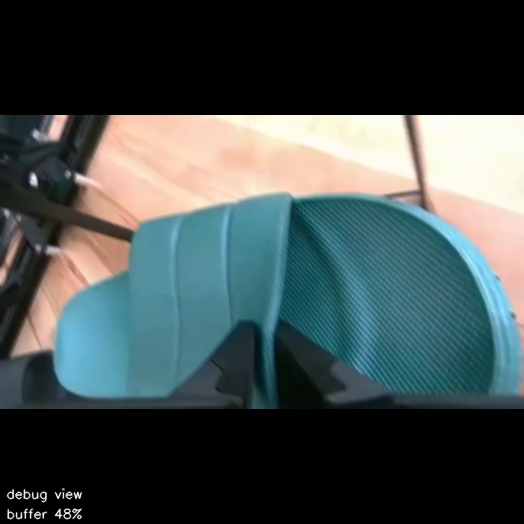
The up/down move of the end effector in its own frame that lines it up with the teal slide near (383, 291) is two centimetres up.
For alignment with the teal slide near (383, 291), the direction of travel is right.
